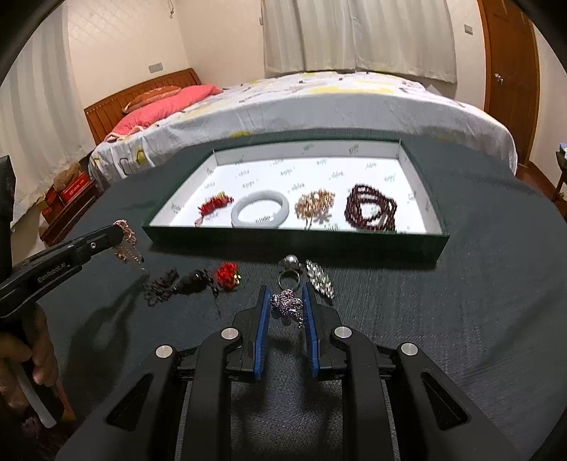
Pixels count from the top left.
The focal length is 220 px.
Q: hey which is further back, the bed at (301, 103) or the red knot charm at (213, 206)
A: bed
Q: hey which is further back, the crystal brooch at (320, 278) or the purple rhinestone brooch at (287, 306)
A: crystal brooch
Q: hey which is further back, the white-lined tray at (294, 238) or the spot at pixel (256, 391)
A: white-lined tray at (294, 238)
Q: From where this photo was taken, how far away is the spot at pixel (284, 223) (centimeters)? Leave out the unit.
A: 23
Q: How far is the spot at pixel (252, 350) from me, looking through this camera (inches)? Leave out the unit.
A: 3
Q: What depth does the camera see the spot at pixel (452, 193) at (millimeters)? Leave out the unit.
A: 227
